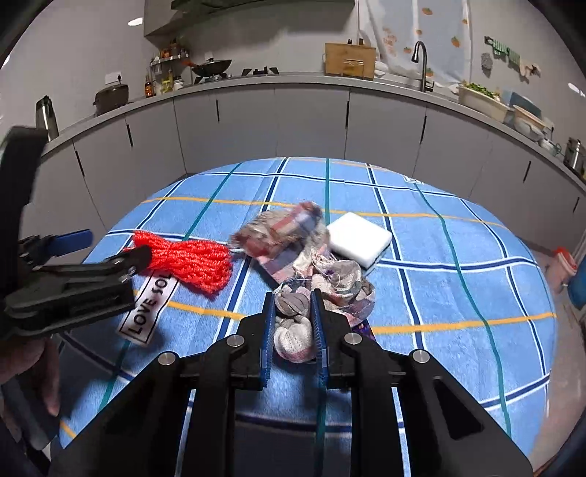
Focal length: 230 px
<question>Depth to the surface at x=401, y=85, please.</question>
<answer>~1.226 meters</answer>
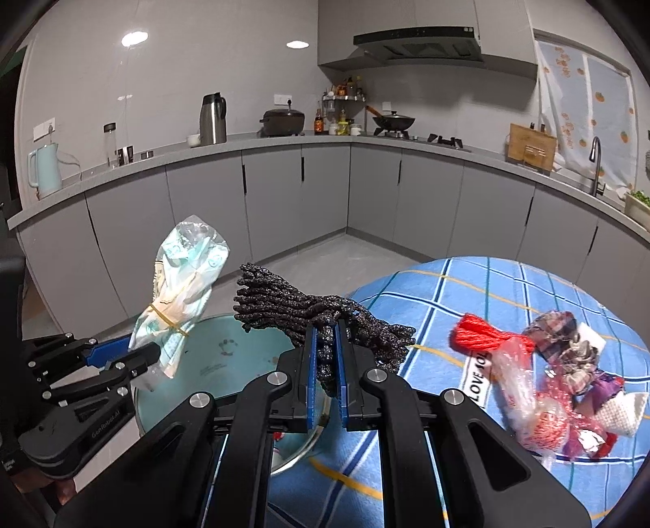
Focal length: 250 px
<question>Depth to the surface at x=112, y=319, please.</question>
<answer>~0.899 meters</answer>
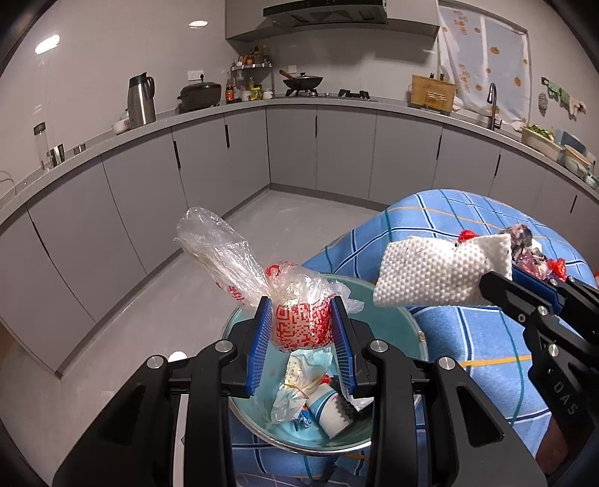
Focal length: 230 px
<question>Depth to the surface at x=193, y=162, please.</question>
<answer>~1.102 meters</answer>
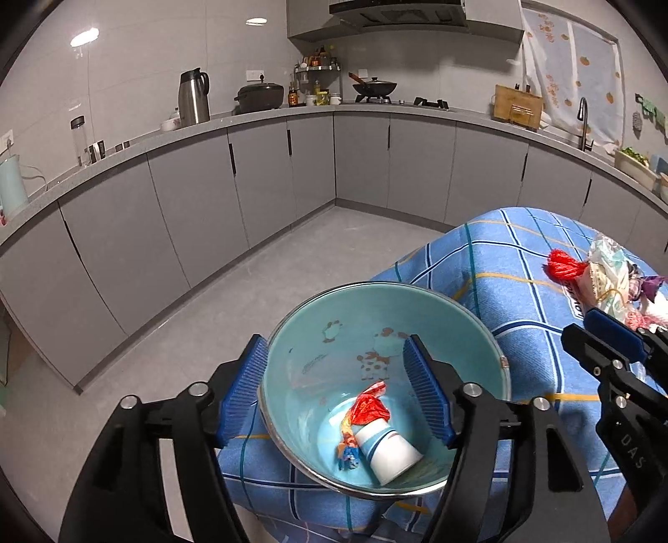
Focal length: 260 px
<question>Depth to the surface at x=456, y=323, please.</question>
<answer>~0.248 meters</answer>
